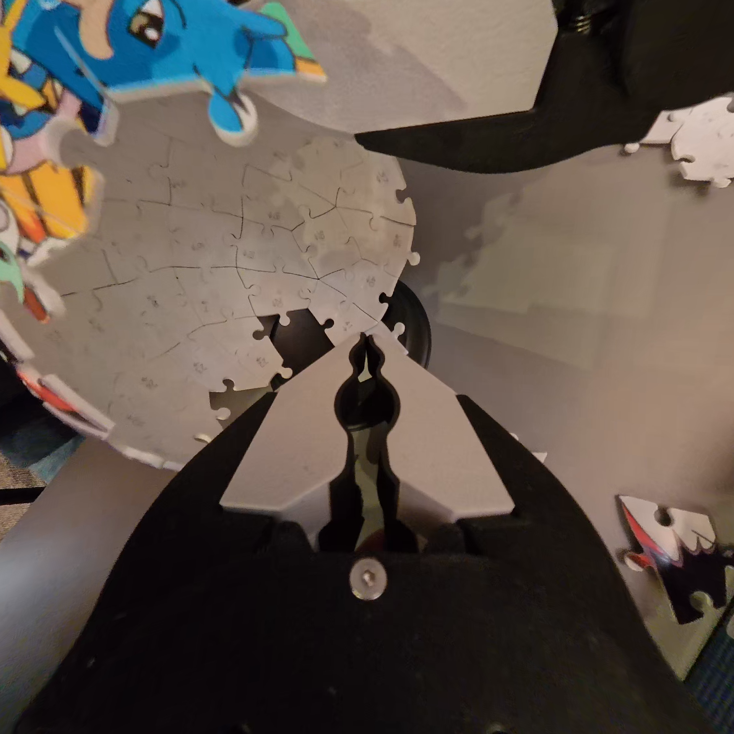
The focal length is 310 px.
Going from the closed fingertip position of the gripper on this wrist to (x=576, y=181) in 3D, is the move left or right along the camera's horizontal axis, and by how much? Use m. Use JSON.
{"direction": "right", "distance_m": 0.106}

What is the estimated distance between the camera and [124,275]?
0.346ft

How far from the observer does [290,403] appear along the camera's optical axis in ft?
0.300

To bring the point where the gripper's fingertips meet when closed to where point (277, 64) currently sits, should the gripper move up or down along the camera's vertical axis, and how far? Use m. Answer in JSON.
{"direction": "up", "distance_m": 0.030}

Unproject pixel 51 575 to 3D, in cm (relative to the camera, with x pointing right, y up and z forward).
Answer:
(-17.9, -11.8, 17.5)

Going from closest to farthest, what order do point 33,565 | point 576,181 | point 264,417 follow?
point 264,417 → point 576,181 → point 33,565

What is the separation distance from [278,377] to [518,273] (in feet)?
0.433

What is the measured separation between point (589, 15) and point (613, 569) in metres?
0.102

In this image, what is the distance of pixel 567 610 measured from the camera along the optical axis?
1.83 inches

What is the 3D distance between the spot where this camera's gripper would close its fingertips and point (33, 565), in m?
0.237

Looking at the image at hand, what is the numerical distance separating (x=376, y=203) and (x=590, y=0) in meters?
0.087

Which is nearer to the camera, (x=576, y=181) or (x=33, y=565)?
(x=576, y=181)

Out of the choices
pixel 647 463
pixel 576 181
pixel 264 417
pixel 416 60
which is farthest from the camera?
pixel 576 181

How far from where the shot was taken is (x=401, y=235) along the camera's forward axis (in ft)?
0.450

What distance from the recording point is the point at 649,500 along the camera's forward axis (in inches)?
4.56

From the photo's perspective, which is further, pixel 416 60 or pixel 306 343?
pixel 306 343

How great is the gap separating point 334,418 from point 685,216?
0.595 feet

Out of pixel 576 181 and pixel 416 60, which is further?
pixel 576 181

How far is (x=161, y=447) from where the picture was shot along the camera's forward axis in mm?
86

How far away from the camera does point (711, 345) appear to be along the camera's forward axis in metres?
0.124

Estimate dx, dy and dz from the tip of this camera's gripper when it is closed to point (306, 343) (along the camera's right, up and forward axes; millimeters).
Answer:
(-33, -3, 11)

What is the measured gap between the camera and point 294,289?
16.0cm

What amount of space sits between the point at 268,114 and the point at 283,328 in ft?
0.347

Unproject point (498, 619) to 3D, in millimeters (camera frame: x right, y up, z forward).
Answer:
(19, -37, 45)

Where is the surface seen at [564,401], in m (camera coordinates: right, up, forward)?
(0.085, -0.015, 0.132)

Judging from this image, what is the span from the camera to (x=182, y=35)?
0.138 feet

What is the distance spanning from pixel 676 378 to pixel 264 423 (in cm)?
15.8
